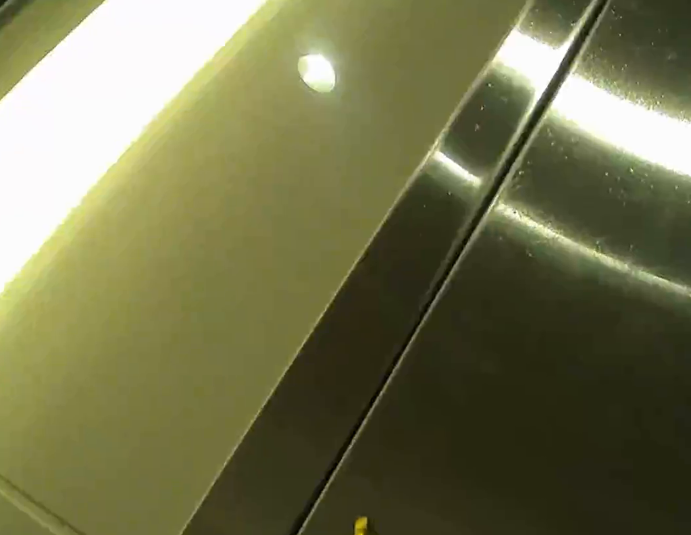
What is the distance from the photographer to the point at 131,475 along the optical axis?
16.5 centimetres

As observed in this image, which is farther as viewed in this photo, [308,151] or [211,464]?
[308,151]

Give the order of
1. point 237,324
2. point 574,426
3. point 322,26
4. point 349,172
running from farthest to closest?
point 322,26 > point 349,172 > point 237,324 > point 574,426

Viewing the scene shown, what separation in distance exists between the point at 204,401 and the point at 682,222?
0.451 ft

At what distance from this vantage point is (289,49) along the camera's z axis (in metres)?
0.27

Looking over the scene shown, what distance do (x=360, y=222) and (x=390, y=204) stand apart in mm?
11

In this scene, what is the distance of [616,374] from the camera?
14.3cm

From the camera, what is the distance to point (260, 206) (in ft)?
0.71

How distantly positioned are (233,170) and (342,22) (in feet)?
0.29

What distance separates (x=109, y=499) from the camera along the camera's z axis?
162 mm

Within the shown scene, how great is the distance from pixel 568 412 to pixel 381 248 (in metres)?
0.07

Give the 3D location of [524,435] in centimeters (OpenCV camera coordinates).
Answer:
(4.0, 3.7, 13.9)

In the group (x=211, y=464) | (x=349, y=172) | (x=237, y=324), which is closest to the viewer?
(x=211, y=464)

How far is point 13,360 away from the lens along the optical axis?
203mm

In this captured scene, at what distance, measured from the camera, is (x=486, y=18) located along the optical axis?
0.25m

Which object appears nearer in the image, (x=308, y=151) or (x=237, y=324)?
(x=237, y=324)

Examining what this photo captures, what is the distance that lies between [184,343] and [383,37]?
0.482ft

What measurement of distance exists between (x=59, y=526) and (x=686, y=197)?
0.19 m

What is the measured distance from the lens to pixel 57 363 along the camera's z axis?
0.20m

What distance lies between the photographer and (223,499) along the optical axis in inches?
5.73

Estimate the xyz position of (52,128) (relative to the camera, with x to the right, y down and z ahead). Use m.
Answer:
(-0.120, -0.059, 0.266)

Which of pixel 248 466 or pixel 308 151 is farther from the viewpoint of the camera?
pixel 308 151

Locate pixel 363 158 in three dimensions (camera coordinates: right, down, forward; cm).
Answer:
(0.6, -3.7, 21.8)
